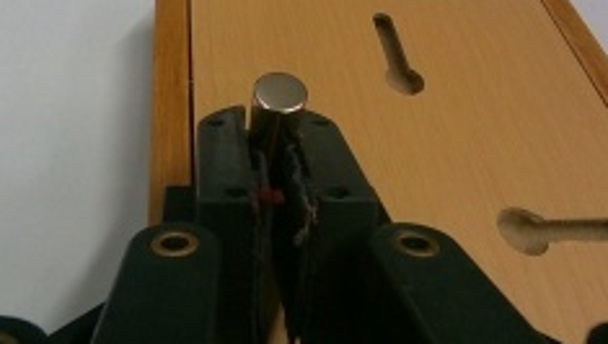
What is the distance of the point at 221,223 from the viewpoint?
0.245 ft

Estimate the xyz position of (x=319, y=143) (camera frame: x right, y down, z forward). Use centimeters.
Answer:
(0.2, -0.5, 8.9)

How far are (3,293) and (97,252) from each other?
2.2 cm

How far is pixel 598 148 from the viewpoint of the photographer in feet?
0.42

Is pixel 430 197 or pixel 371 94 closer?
pixel 430 197

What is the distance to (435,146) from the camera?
12.1 centimetres

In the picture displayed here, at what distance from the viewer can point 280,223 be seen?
90 mm

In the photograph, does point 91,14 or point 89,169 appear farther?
point 91,14

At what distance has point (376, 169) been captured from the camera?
0.11 meters

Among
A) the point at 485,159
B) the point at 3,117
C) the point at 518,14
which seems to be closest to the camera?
the point at 485,159

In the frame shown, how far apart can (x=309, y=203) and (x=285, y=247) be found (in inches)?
0.47

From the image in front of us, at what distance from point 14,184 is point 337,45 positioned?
88mm

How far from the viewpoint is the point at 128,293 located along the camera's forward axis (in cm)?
5.9

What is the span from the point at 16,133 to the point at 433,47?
111mm

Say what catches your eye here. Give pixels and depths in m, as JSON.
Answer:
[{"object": "small metal cylinder", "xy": [278, 96], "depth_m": 0.092}, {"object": "wooden board", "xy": [461, 164], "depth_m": 0.118}]

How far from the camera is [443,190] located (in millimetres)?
112

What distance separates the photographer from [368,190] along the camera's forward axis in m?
0.08

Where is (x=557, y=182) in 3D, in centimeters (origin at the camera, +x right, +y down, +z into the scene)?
(4.8, 0.2, 11.9)
